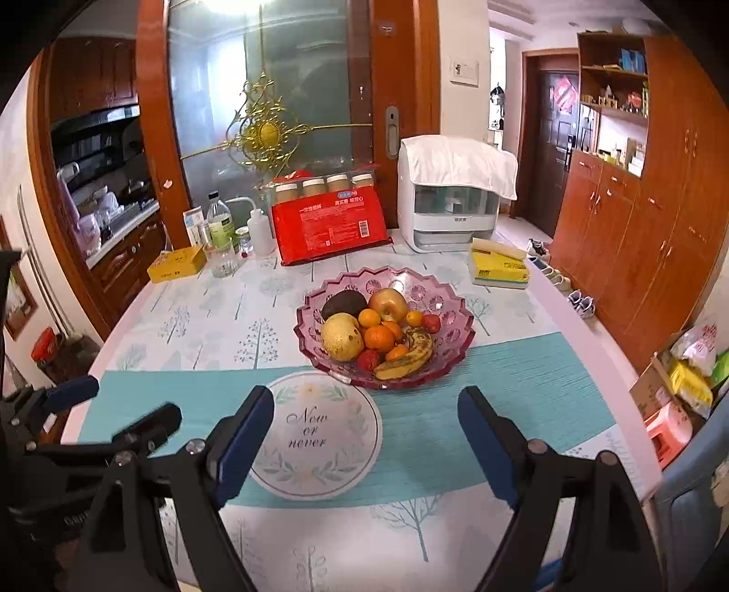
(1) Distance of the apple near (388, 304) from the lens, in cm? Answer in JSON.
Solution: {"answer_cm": 45.4}
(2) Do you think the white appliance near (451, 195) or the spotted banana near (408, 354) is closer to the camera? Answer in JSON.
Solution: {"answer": "spotted banana"}
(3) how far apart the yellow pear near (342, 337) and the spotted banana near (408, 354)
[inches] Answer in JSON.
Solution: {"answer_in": 3.7}
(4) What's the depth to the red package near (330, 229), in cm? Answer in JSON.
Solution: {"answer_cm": 65.9}
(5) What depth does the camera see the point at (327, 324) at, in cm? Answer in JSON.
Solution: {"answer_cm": 39.6}
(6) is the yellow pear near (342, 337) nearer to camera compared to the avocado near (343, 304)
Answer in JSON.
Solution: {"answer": true}
